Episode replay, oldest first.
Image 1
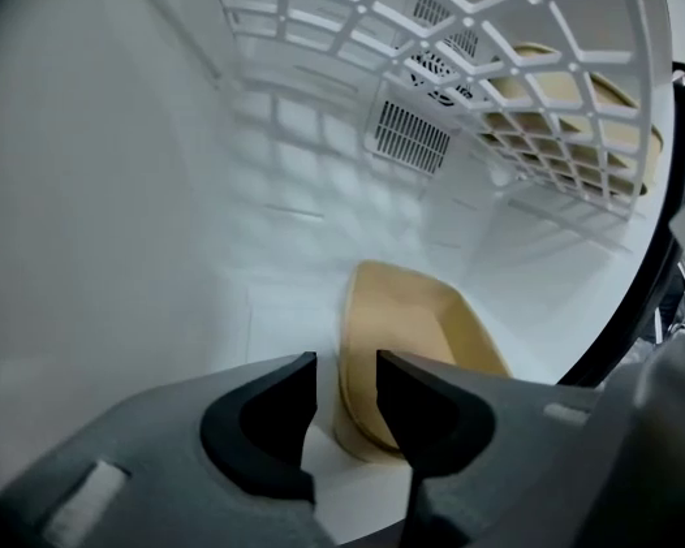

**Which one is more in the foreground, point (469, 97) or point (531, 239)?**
Point (469, 97).

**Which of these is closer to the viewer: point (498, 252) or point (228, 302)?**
Point (228, 302).

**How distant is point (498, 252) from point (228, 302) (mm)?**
338 mm.

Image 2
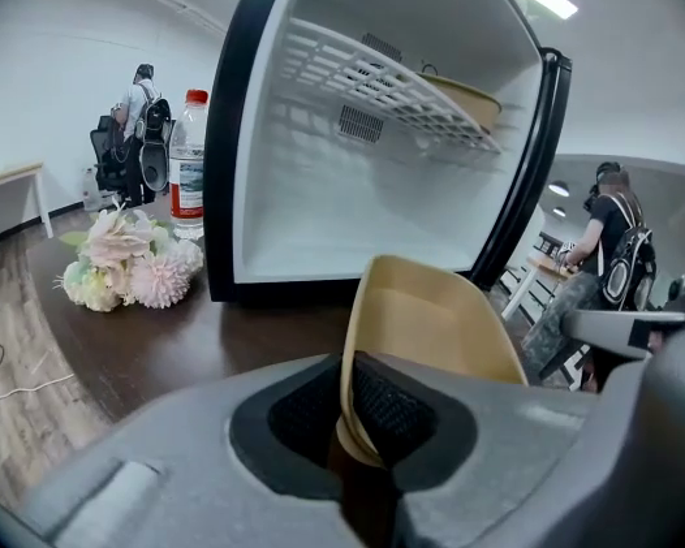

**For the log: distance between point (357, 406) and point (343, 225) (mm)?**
268 mm.

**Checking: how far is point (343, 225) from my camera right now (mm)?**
320 mm.

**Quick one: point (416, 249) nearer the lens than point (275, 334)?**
No.

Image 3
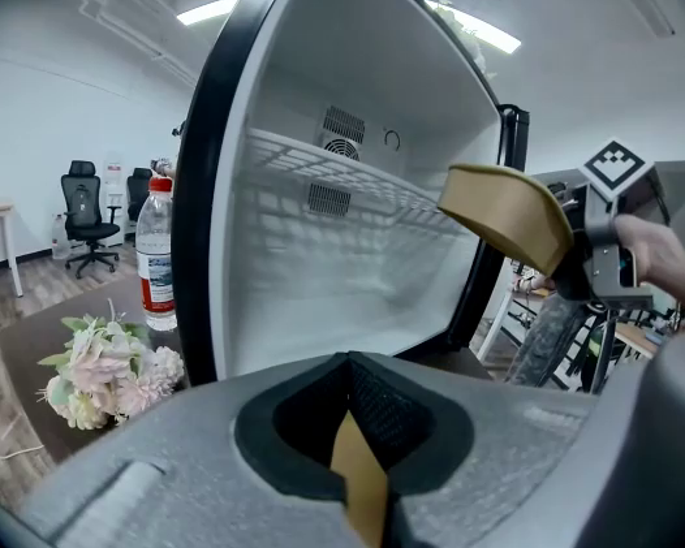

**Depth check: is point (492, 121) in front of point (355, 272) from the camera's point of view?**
Yes.

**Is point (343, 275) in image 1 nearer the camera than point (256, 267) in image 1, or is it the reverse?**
Point (256, 267) in image 1.

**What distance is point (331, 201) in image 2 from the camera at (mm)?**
365 mm.

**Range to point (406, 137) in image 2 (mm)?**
348 mm.

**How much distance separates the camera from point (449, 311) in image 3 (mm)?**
352 mm.

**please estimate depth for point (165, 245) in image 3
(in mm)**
221 mm.

